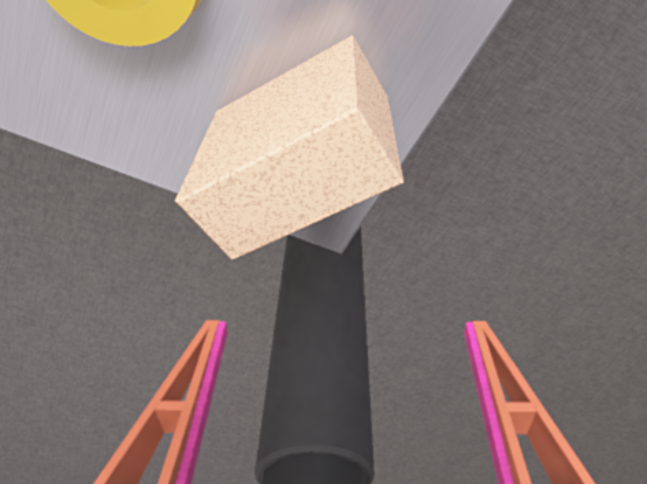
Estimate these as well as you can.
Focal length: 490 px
from the fingertips, is point column 251, row 196 under 9 centimetres away

yes

from the fingertips, is the box near column 293, row 152 under 10 centimetres away

yes

from the fingertips, is point column 256, row 125 under 4.3 centimetres away

no

